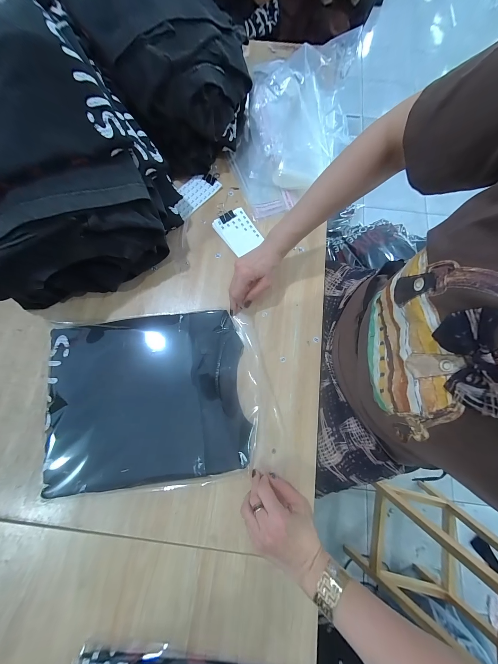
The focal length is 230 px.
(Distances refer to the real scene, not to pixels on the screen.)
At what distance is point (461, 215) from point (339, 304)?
0.250 m

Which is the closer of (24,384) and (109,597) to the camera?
(109,597)

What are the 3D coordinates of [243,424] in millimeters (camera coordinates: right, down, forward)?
(-9, 157, 392)

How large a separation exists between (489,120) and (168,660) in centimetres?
69.3

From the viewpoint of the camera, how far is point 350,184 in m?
0.332

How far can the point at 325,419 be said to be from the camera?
404 millimetres

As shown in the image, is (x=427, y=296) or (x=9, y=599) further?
(x=9, y=599)

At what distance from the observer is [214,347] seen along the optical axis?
417 mm

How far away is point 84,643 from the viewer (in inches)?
12.22

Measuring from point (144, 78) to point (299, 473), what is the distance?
69.6 centimetres

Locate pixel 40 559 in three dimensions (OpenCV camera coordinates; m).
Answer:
(-0.311, 0.338, 0.342)

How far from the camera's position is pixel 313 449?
0.393 meters

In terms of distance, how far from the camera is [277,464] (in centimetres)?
38.1

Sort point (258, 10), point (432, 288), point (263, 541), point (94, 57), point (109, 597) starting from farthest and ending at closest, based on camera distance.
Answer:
point (258, 10), point (94, 57), point (109, 597), point (263, 541), point (432, 288)

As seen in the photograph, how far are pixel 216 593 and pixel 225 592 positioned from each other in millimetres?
13

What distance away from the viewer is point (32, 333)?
0.432 meters

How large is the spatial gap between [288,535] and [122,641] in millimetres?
280

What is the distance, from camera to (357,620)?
24.1 centimetres

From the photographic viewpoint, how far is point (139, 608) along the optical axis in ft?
1.085

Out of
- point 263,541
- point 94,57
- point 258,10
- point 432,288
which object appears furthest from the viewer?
point 258,10

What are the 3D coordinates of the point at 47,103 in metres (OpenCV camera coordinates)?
(-0.272, -0.308, 0.310)

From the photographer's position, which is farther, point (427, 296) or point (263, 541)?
point (263, 541)

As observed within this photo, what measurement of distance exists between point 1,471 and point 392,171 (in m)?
0.745
